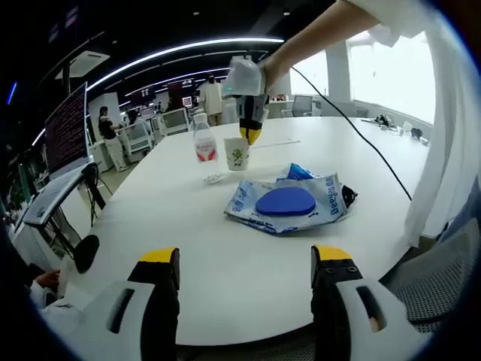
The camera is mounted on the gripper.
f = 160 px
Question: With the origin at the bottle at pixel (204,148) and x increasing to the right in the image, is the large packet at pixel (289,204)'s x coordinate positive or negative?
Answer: positive

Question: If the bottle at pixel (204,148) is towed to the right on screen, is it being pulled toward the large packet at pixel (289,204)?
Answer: yes

